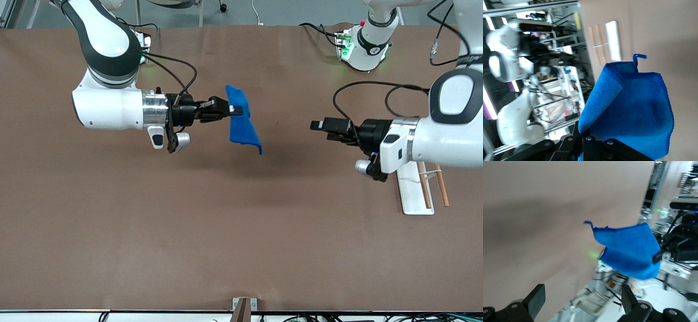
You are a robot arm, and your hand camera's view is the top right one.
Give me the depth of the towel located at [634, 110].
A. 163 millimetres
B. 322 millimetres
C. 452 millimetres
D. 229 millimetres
A

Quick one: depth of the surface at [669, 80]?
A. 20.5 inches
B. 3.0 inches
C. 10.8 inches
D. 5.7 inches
A

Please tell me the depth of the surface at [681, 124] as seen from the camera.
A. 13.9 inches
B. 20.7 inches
B

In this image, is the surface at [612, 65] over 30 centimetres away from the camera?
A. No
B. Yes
A

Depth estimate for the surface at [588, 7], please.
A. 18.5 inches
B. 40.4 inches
B

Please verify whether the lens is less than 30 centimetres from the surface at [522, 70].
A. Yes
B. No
B

